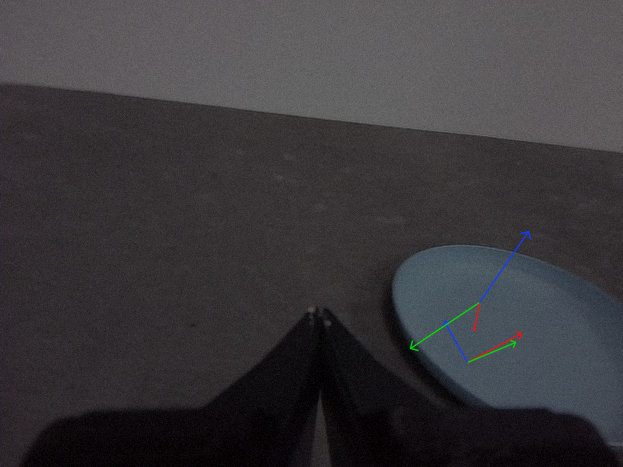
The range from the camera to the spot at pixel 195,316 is 31.0 cm.
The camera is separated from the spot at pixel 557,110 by 82.8 cm.
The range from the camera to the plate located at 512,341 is 33.5 cm.
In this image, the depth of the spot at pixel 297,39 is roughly 70.6 cm.
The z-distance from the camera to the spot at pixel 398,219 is 49.0 cm.
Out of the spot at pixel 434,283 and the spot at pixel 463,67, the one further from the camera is the spot at pixel 463,67.
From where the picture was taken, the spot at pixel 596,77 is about 80.2 cm away.
